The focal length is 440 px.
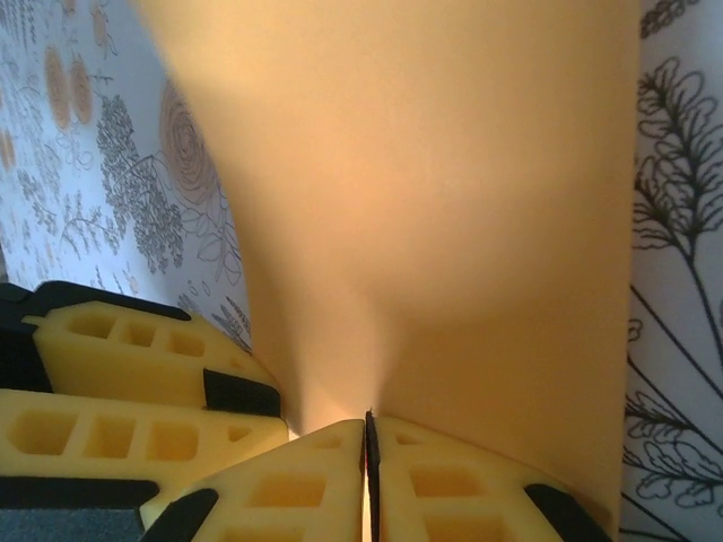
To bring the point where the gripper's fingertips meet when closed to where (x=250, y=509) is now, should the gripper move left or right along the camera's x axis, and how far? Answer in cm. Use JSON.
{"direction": "left", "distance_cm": 1.7}

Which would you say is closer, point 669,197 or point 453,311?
point 669,197

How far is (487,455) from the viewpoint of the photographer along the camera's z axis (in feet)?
0.237

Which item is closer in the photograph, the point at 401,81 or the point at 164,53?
the point at 401,81

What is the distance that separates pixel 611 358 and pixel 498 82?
0.041 m

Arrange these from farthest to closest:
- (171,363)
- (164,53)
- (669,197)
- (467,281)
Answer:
(164,53), (171,363), (467,281), (669,197)

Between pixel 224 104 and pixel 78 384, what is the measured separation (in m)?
0.079

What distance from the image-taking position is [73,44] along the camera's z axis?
0.191 m

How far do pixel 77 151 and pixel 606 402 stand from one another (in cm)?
25.0

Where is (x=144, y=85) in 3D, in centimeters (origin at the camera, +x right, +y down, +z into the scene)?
(-7.5, -6.3, 14.8)

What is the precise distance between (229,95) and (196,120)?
0.021 metres

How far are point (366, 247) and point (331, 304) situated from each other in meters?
0.018

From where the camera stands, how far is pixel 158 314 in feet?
0.412

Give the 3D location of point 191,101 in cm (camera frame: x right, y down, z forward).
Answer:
(-5.0, -4.9, 12.6)

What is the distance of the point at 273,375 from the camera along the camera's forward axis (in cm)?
12.4

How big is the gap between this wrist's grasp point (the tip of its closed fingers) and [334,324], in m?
0.025

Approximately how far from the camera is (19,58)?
266 millimetres

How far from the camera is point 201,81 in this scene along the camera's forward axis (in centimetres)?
12.0

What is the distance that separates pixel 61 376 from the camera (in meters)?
0.106

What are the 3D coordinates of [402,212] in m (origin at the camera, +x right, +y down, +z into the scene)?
(0.007, -0.010, 0.078)

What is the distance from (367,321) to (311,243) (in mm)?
22

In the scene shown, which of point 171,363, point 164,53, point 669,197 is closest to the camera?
point 669,197

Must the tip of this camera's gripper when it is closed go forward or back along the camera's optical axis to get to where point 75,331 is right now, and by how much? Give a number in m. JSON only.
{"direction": "forward", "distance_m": 0.018}

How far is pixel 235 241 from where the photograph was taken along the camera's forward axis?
0.409ft

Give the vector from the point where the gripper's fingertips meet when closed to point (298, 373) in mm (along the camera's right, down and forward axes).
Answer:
(-18, -9, 21)

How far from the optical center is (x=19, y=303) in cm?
10.8
